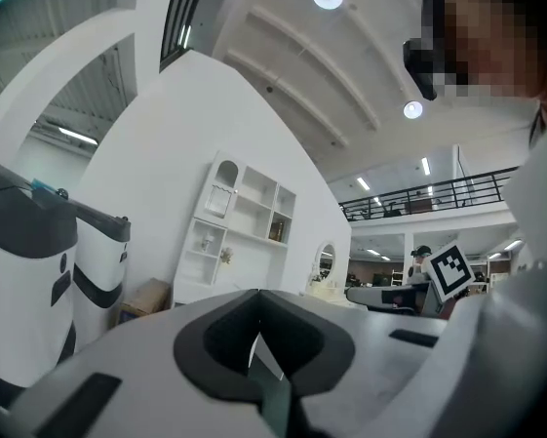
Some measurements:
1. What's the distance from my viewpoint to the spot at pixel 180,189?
The spot at pixel 180,189 has a depth from the camera of 120 cm.
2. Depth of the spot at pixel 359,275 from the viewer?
In this image, the depth of the spot at pixel 359,275 is roughly 727 cm.
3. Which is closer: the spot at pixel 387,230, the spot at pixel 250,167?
Looking at the spot at pixel 387,230 and the spot at pixel 250,167, what sits nearer the lens is the spot at pixel 250,167.
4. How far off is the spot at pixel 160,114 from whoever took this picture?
The distance between the lens and the spot at pixel 160,114 is 109 cm.
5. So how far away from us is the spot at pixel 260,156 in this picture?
The estimated depth of the spot at pixel 260,156 from the camera is 179 cm.
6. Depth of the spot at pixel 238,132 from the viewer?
The spot at pixel 238,132 has a depth from the camera of 163 cm.
